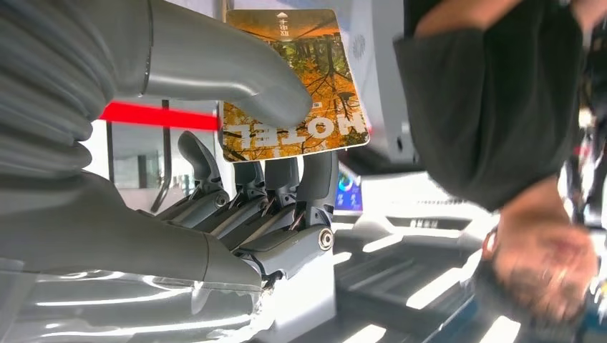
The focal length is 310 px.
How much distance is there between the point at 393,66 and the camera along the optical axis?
3.316 feet

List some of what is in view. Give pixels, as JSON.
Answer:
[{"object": "orange card", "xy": [314, 115]}]
